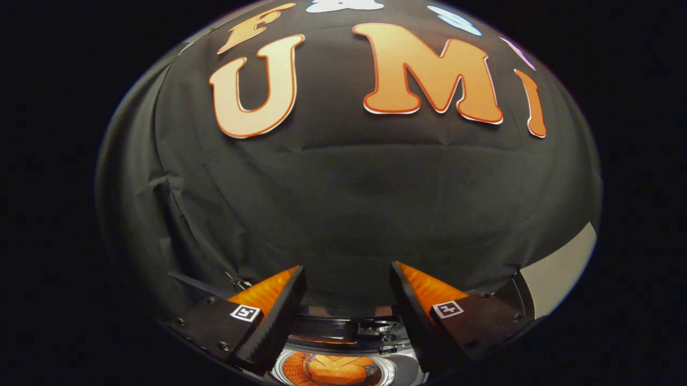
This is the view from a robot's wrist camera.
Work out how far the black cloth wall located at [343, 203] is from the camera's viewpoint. Approximately 46.8 cm
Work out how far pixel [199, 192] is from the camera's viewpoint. Approximately 48.1 cm
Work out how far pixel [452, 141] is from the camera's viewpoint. Approximately 34.9 cm
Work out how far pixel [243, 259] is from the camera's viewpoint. Approximately 65.8 cm
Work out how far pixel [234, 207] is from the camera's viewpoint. Approximately 53.9 cm
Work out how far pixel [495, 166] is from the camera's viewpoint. Approximately 35.6 cm
